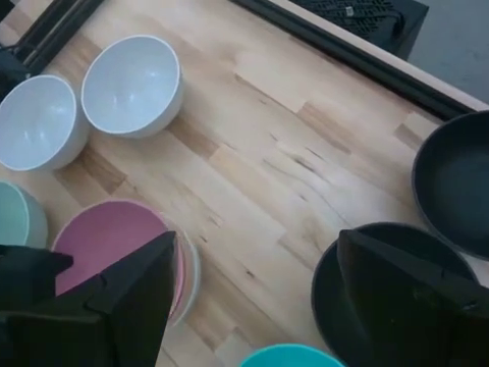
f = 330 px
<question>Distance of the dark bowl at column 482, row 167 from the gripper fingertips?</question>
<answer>0.369m, roughly.</answer>
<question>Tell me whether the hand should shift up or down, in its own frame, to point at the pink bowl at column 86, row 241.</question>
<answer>Move down.</answer>
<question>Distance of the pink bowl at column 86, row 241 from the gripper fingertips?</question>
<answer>0.318m, roughly.</answer>
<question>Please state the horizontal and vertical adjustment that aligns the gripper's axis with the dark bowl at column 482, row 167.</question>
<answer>Shift 0.269m right and 0.052m down.</answer>
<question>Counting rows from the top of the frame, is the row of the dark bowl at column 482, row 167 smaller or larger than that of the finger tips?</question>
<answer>The row number is smaller for the dark bowl at column 482, row 167.</answer>
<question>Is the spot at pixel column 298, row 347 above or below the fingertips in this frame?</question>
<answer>The spot at pixel column 298, row 347 appears below the fingertips in the frame.</answer>
